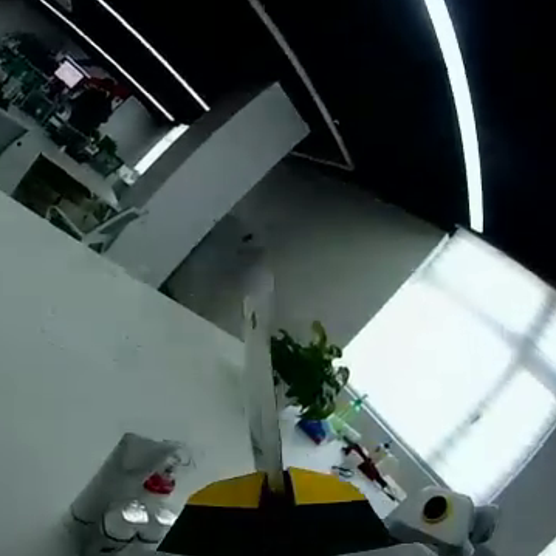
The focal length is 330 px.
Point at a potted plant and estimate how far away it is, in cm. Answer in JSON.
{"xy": [304, 367], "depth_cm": 112.8}
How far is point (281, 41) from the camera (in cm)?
207.3
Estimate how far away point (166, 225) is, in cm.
320.1
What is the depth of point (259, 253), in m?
3.786
